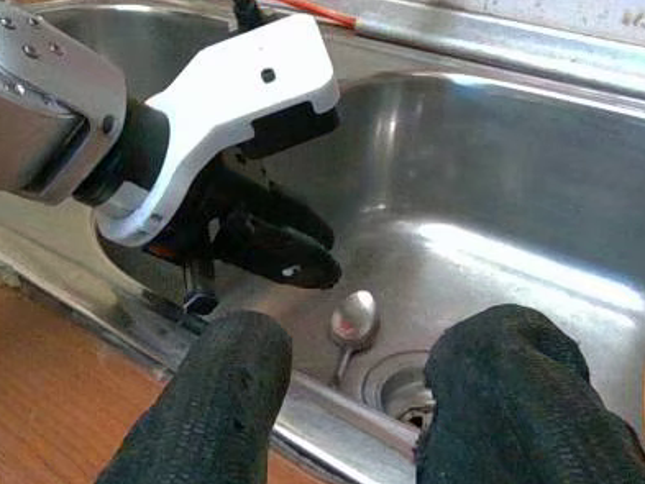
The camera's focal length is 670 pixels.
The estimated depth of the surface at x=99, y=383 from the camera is twenty-three centimetres.
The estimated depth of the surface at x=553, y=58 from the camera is fifty-seven centimetres.
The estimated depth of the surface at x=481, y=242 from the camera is fifty-nine centimetres.
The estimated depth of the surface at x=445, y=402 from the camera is nine centimetres.
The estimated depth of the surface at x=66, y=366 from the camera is twenty-four centimetres.
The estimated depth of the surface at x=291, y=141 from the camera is twenty-six centimetres.
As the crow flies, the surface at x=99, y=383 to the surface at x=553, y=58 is forty-nine centimetres.
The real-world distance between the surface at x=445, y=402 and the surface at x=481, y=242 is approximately fifty-one centimetres.
